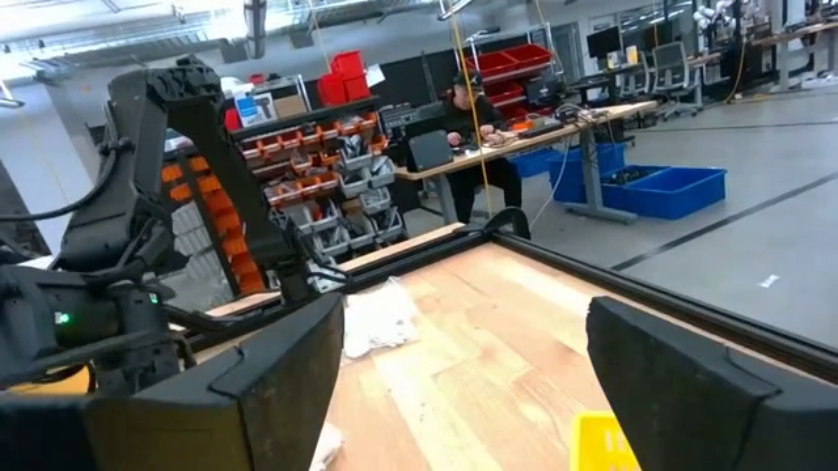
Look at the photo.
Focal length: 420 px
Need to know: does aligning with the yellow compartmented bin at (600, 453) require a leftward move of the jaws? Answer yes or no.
No.

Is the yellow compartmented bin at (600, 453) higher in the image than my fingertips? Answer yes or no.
No.

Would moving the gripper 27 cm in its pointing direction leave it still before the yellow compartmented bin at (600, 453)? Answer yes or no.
No.

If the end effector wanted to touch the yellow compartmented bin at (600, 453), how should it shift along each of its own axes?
11.1 cm to the right / 18.2 cm down / 12.0 cm forward.

